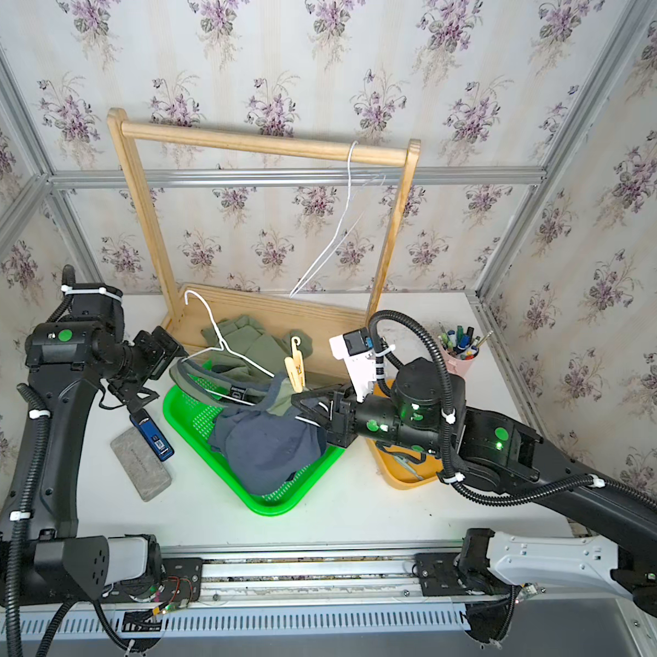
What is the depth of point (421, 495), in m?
0.849
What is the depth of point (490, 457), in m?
0.436
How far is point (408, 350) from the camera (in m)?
1.106
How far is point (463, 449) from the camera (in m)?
0.453
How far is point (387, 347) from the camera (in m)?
0.508
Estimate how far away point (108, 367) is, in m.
0.550
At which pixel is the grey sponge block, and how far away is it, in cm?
(150, 476), 84.2 cm
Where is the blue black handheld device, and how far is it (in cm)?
(164, 453), 88.3 cm
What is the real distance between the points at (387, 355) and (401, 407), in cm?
9.1
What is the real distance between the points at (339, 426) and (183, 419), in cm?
56.0
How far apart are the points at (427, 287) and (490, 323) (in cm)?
21.5
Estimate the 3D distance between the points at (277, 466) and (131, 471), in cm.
31.6
